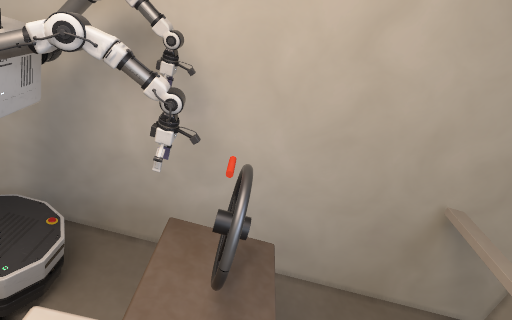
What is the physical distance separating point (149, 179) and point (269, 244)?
0.814 metres

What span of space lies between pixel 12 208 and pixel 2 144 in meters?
0.397

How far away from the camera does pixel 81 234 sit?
6.084 feet

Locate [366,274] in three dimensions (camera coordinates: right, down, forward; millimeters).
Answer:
(682, 707, 2012)

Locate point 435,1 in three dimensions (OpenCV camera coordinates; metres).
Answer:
(0.741, -0.654, 1.345)

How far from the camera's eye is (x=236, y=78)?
1515 millimetres

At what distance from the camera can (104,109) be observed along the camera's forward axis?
1606 millimetres

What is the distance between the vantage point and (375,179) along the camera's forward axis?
67.69 inches

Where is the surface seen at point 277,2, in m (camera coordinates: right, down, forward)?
(0.090, -0.661, 1.369)

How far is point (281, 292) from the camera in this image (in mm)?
1910

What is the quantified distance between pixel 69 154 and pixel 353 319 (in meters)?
1.828

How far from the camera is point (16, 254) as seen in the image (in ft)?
4.396

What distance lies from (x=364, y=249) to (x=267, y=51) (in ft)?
4.146

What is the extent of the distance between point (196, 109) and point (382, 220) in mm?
1185

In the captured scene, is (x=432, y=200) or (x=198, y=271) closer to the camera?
(x=198, y=271)

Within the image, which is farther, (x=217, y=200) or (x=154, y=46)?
(x=217, y=200)

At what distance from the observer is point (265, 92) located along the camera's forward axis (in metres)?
1.538

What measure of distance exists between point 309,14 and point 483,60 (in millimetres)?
799

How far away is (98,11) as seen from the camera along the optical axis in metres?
1.411

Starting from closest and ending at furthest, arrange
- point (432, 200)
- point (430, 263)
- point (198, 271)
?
1. point (198, 271)
2. point (432, 200)
3. point (430, 263)

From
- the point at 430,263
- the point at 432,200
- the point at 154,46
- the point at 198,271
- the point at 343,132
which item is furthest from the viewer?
the point at 430,263

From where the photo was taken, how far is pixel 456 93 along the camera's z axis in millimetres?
1507

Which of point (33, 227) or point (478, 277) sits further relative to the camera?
point (478, 277)
